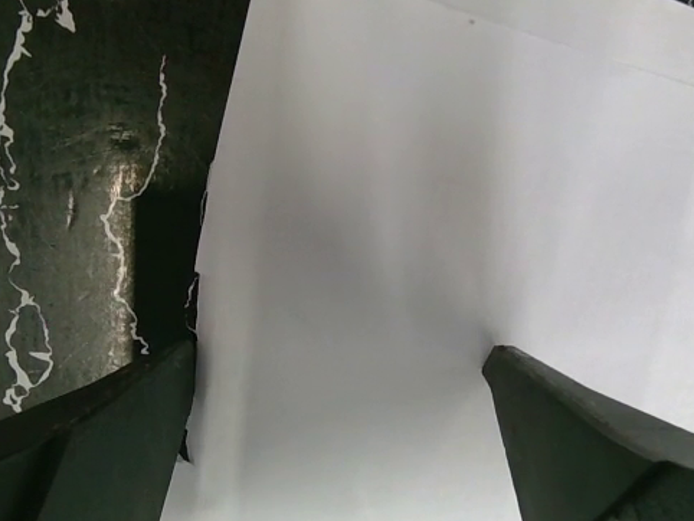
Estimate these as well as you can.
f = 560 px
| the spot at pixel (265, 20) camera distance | 13.6 centimeters |
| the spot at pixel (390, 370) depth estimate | 15.6 centimeters |
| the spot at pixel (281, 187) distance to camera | 14.3 centimeters |
